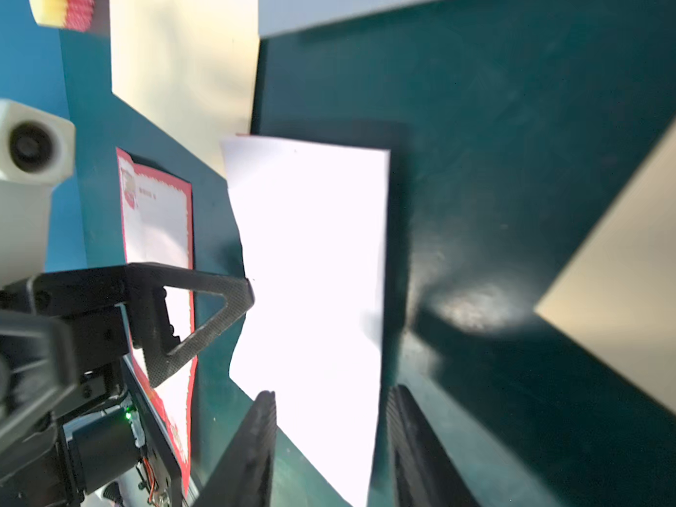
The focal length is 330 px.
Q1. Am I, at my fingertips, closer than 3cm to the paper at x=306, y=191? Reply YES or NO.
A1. NO.

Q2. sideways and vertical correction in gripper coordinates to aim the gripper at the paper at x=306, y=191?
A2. Left by 0.7cm and up by 4.2cm.

